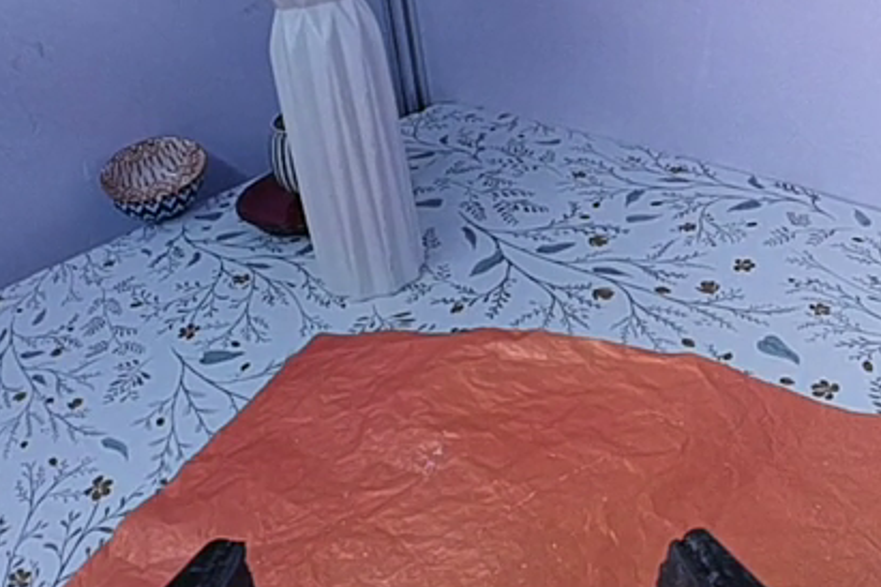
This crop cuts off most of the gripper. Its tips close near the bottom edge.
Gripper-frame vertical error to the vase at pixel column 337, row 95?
down 5.0 centimeters
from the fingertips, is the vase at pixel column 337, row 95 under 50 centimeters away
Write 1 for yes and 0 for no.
1
